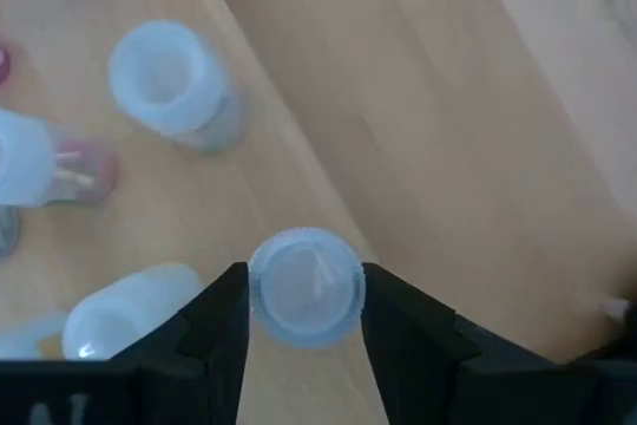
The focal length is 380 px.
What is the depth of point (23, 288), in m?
0.186
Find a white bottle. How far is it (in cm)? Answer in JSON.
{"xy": [120, 313], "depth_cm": 12.9}
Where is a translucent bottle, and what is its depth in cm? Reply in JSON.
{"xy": [10, 159], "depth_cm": 12.0}
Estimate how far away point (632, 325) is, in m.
0.195
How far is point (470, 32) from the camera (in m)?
0.205
